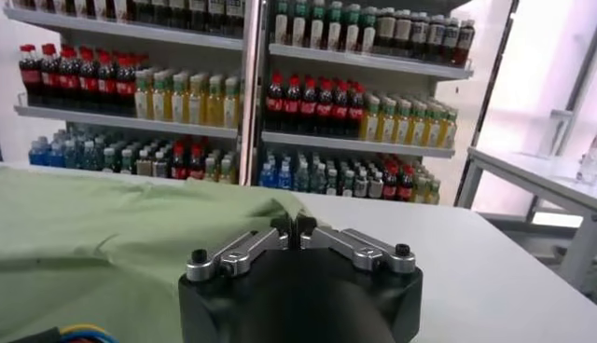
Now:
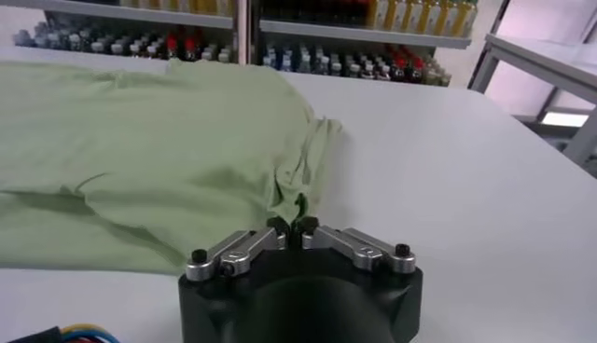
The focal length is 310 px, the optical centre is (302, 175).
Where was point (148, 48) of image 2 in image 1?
[156, 154]
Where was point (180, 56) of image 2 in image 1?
[185, 161]
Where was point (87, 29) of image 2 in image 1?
[102, 136]
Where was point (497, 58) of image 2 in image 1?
[481, 167]
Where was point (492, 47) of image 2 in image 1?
[475, 158]
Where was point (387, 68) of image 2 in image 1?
[380, 174]
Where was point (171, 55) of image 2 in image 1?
[176, 160]
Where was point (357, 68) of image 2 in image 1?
[352, 174]
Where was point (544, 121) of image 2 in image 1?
[534, 221]
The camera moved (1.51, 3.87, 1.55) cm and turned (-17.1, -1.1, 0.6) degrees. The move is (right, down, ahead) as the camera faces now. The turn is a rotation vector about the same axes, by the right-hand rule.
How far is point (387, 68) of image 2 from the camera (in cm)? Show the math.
Same point in image 1: (380, 174)
Lens distortion: small
Corrected for the turn = (380, 174) rotated by (17.1, 1.1, -0.6) degrees = (390, 77)
Disparity in y = 77 - 68 = 9 px, too small to triangulate
Estimated depth ~ 134.2 cm
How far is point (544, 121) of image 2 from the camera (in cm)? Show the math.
Same point in image 1: (534, 221)
Lens distortion: small
Corrected for the turn = (534, 221) rotated by (17.1, 1.1, -0.6) degrees = (544, 125)
Disparity in y = 125 - 121 = 4 px, too small to triangulate
Estimated depth ~ 223.0 cm
